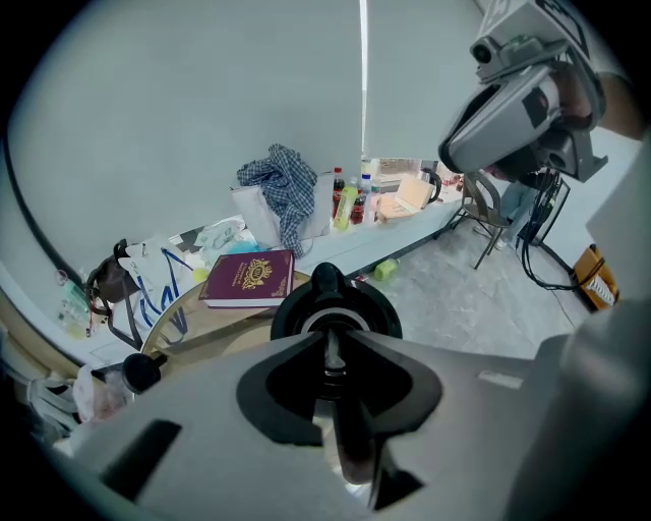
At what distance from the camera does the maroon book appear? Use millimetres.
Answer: 341 mm
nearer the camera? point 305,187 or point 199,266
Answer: Point 305,187
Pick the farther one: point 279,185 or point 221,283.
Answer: Point 279,185
